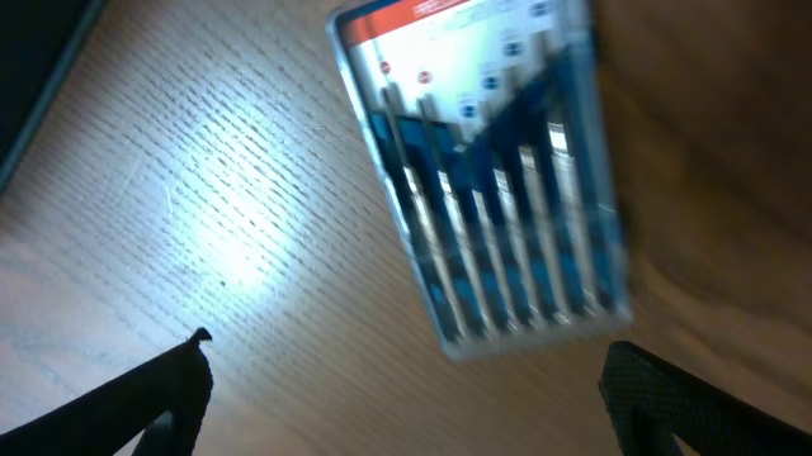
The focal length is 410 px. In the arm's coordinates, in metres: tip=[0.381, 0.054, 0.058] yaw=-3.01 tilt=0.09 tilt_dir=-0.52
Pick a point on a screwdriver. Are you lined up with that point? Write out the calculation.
Screwdriver: at (415, 189)
Spot straight below the gripper: (416, 247)
Offset right in the picture ≈ -0.001 m
Offset up in the picture ≈ 0.023 m
Picture right, in the arm's axes = (cos(yaw), sin(yaw)) = (cos(-3.01), sin(-3.01)) = (-0.991, -0.131)
Picture up, in the arm's axes = (-sin(yaw), cos(yaw)) = (0.131, -0.991)
Move = offset right * picture right + offset up * picture up = -0.001 * (-0.991, -0.131) + 0.023 * (0.131, -0.991) = (0.004, -0.023) m
Goal = tip + move = (0.381, 0.054) + (0.004, -0.023) = (0.385, 0.031) m
Distance to move = sqrt(0.004^2 + (-0.023)^2) = 0.023 m
Lined up (within 0.02 m)? 0.023 >= 0.02, so no
